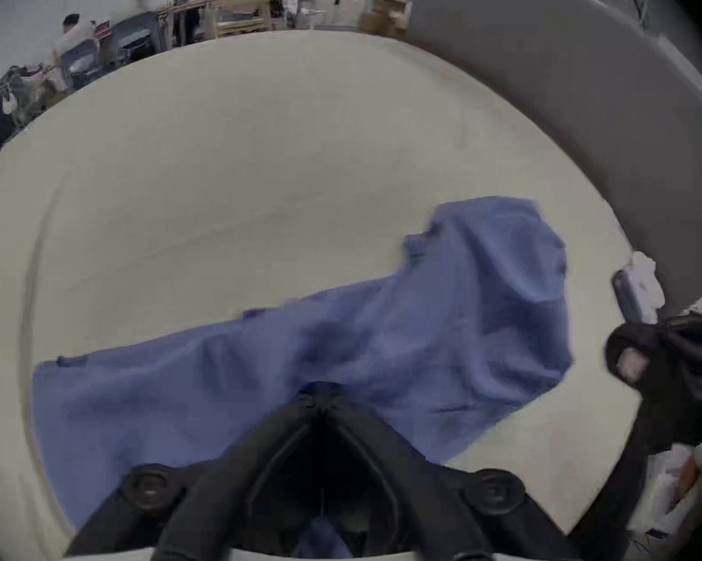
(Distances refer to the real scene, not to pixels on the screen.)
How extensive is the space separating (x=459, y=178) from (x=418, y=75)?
428 mm

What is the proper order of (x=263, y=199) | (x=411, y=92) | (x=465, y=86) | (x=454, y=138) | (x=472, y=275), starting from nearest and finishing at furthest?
(x=472, y=275) < (x=263, y=199) < (x=454, y=138) < (x=411, y=92) < (x=465, y=86)

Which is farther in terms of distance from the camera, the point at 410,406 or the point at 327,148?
the point at 327,148

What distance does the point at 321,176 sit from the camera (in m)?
0.226

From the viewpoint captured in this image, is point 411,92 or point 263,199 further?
point 411,92

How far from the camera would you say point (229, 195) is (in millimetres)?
199

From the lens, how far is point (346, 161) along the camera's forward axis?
0.244 meters

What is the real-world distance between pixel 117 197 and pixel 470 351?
1.150 feet

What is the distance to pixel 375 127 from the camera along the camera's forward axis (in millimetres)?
289

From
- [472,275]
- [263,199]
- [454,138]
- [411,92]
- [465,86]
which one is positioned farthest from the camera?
[465,86]

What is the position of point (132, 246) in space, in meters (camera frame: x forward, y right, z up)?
(0.159, -0.188, 0.029)

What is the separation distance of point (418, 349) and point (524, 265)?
0.115m

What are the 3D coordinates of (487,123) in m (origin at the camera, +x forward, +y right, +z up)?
(0.391, 0.278, 0.307)

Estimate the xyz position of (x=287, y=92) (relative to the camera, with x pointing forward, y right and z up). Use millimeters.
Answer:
(312, -93, 296)

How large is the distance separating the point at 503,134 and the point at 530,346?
0.440 meters

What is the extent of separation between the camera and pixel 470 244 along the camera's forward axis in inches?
6.94

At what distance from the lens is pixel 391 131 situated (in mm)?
291

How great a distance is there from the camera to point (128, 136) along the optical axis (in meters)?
0.223

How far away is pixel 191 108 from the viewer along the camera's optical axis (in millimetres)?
266

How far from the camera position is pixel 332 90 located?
33.5cm

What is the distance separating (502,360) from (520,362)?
0.64 inches

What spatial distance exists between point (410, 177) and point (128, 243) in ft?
0.931
